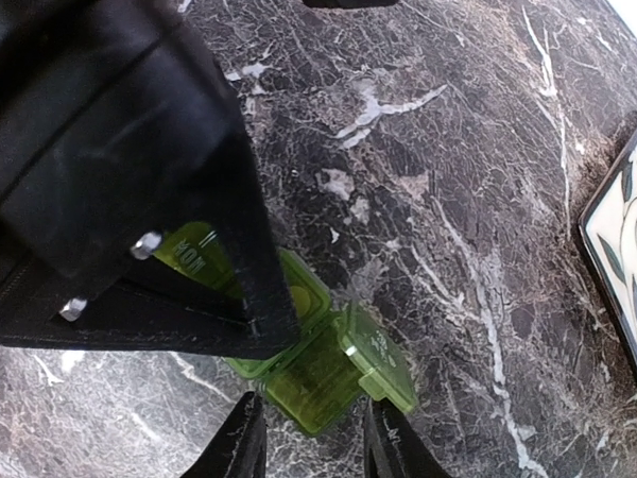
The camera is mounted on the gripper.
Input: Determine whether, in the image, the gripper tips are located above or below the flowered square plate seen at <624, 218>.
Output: below
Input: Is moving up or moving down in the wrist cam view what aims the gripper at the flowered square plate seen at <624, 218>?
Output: up
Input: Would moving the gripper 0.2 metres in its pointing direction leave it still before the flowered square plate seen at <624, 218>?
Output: no
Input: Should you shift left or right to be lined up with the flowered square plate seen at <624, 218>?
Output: right
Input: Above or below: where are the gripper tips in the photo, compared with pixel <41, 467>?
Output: above
